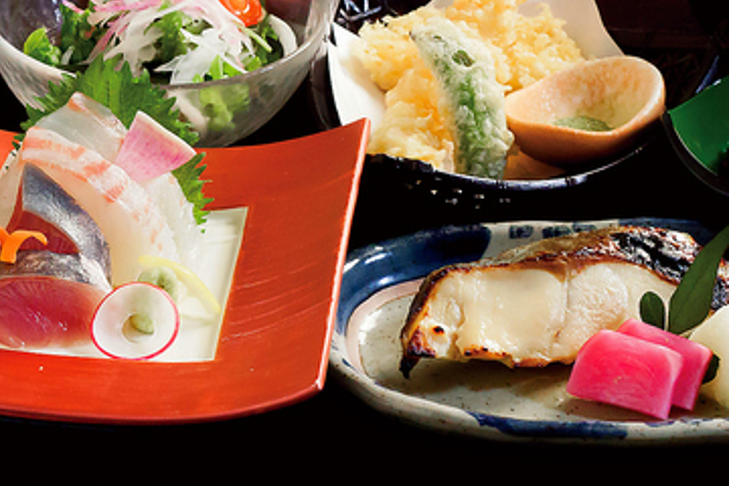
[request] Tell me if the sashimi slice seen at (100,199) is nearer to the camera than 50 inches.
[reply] yes
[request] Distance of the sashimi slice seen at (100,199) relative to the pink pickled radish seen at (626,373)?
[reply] roughly 7.0 inches
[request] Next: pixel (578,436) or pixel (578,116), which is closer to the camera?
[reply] pixel (578,436)
